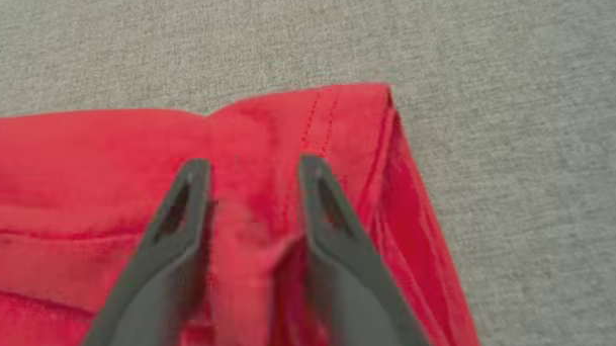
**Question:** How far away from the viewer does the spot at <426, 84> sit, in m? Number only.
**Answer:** 0.156

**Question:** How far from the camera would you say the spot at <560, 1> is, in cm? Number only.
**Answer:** 16.8

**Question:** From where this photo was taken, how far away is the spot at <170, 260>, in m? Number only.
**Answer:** 0.075

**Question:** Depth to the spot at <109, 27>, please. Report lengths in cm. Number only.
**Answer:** 19.5

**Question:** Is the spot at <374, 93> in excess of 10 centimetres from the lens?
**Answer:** yes

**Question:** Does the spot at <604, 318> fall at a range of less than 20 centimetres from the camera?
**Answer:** yes

